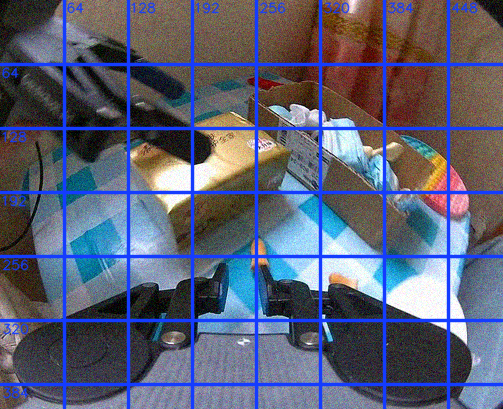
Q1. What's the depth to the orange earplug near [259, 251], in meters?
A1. 0.20 meters.

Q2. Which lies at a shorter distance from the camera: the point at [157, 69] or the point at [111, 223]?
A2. The point at [157, 69].

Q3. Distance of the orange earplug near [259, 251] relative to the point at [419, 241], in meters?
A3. 0.22 meters.

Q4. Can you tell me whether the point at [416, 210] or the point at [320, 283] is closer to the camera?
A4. The point at [320, 283].

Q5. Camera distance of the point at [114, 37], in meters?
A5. 0.24 meters.

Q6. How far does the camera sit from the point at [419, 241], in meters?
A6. 0.24 meters.

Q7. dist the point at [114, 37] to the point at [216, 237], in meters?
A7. 0.35 meters.

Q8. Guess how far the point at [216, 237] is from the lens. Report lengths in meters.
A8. 0.22 meters.

